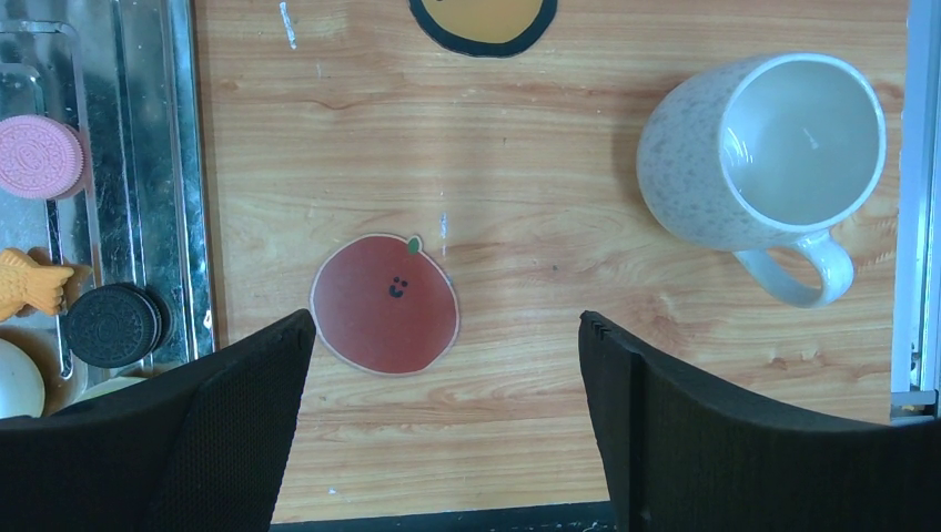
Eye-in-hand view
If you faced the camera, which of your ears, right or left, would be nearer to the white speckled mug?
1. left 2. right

1

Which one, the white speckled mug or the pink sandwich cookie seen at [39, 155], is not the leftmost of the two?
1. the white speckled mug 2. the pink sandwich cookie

1

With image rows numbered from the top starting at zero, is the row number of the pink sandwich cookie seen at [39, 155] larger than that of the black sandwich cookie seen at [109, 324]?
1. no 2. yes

1

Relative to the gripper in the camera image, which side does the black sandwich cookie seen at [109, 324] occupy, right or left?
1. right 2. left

2

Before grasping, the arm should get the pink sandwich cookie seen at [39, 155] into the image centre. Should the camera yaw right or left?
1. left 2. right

1

